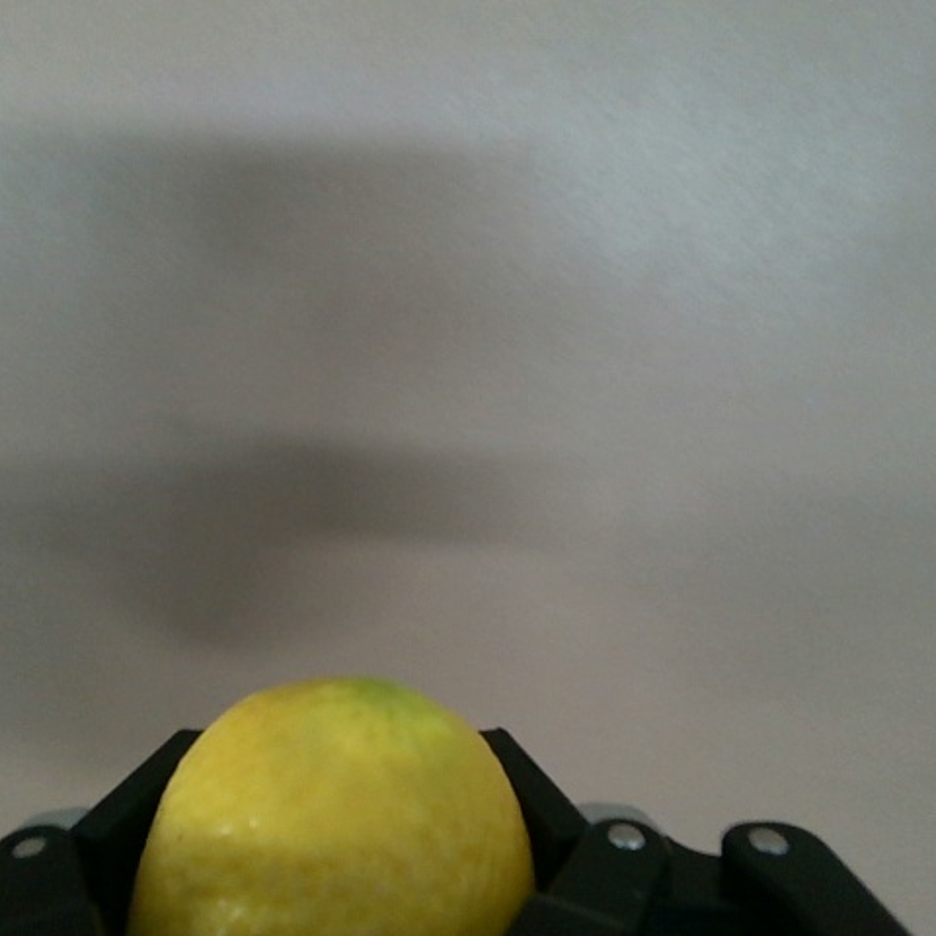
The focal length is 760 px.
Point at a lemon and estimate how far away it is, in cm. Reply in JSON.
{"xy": [336, 808], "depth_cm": 10.4}
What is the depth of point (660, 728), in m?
0.289
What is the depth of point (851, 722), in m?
0.281
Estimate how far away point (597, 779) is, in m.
0.298
